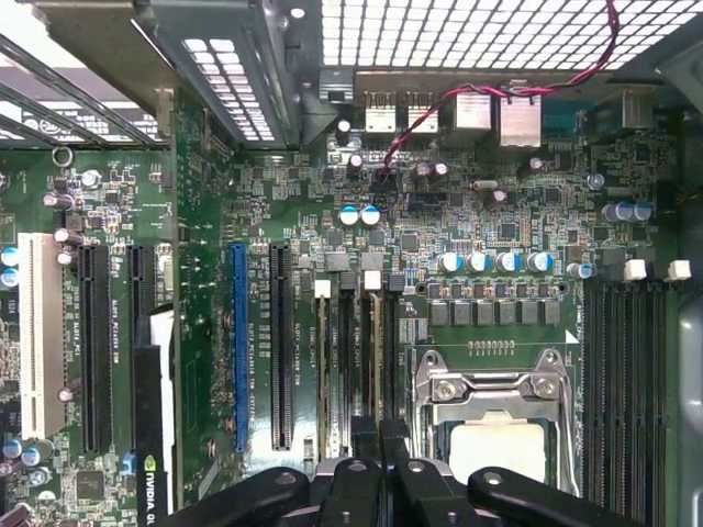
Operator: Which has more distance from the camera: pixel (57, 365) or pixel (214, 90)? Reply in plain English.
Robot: Probably pixel (57, 365).
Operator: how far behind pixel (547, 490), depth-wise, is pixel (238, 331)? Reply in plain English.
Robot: It's 0.084 m farther away.
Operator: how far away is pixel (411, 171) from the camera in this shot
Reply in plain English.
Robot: 0.193 m from the camera.
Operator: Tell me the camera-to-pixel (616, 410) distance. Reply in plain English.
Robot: Approximately 0.201 m.
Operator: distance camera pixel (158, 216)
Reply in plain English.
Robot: Close to 0.193 m.
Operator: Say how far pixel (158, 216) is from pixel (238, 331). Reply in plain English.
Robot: Looks like 0.063 m.
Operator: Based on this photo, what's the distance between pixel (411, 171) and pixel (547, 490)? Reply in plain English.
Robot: They're about 0.133 m apart.
